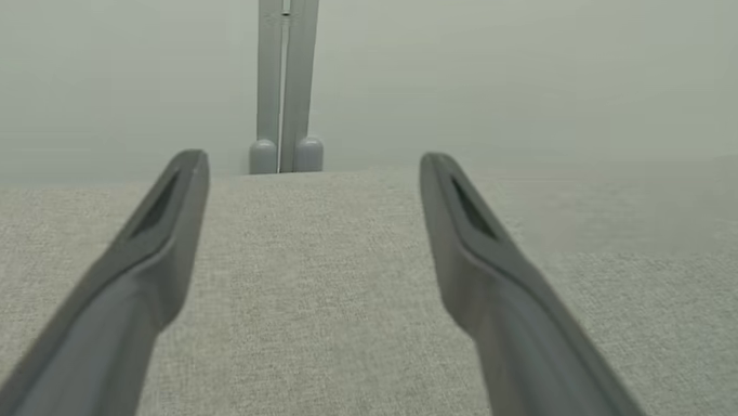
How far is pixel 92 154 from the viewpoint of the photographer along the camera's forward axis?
0.671 m

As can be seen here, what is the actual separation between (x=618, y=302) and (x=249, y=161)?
1.778 feet

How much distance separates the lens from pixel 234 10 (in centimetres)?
63.1

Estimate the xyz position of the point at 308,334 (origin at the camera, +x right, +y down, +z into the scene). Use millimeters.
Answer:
(-31, 64, 280)

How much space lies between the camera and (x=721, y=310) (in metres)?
0.343

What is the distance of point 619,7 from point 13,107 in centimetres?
86.9

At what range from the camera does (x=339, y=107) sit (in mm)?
754

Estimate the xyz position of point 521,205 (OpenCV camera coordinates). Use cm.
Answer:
(11.6, -0.4, 42.7)

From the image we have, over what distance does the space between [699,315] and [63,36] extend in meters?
0.664

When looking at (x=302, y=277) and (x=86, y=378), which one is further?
(x=302, y=277)

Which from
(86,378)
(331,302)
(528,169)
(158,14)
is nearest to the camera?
(86,378)

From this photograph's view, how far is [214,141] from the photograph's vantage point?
0.718 metres

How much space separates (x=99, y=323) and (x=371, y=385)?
20.9 centimetres

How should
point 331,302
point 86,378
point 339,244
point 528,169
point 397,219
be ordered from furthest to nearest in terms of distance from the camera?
point 528,169, point 397,219, point 339,244, point 331,302, point 86,378

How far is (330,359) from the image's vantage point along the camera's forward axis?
0.884ft

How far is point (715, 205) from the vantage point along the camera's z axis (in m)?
0.466

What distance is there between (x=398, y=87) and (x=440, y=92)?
70 mm

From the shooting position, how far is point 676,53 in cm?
89.7

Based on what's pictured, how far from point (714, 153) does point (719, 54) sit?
211 millimetres

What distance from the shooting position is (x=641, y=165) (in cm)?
53.2

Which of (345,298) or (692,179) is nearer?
(345,298)

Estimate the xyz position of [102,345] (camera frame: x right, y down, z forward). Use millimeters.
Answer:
(-33, 17, 64)

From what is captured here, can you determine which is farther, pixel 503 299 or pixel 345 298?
pixel 345 298
